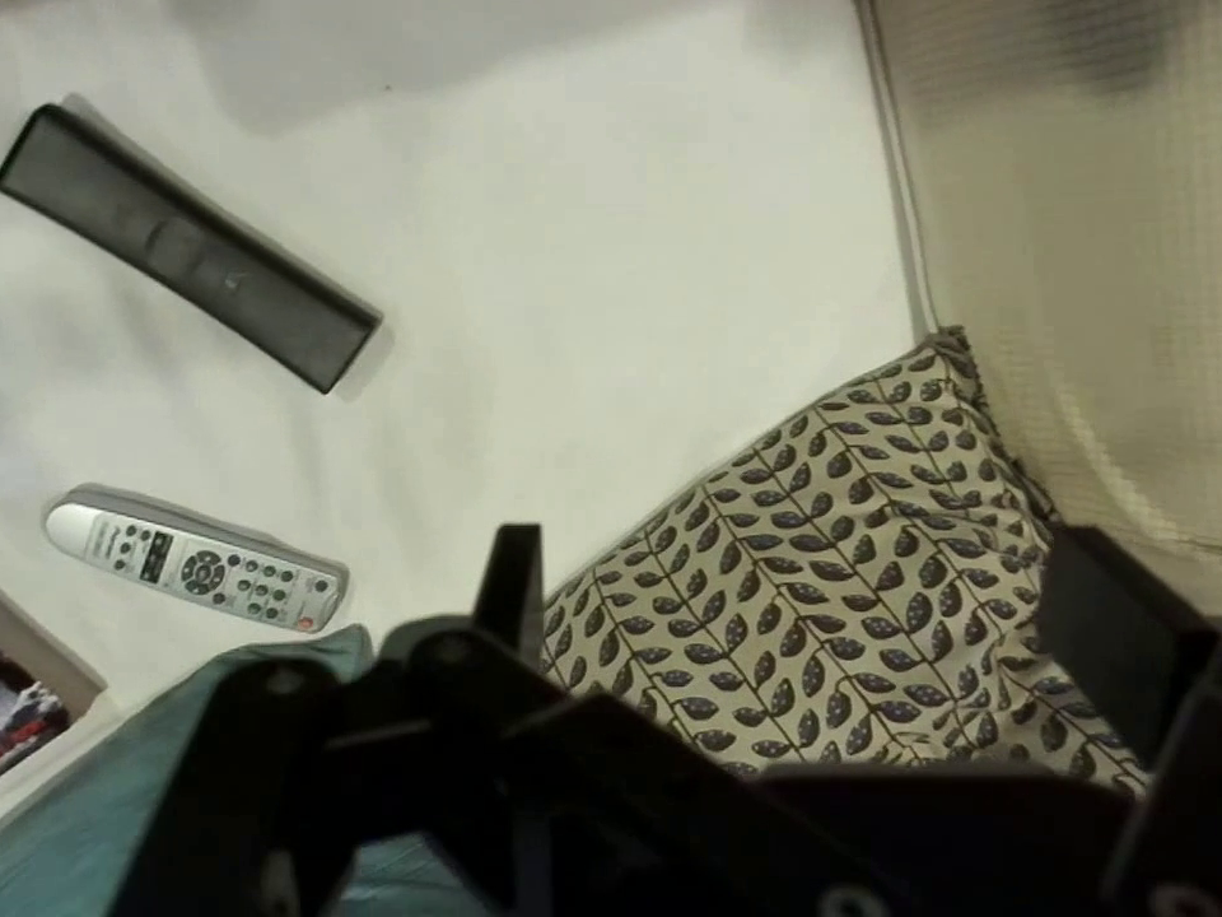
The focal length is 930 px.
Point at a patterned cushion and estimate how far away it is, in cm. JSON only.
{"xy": [801, 615], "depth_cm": 51.3}
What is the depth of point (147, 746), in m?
0.555
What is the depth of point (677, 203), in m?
0.538
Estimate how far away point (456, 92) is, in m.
0.501
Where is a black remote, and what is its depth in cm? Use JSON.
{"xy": [88, 180], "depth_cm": 47.3}
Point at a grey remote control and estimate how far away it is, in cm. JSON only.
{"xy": [144, 539], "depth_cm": 54.0}
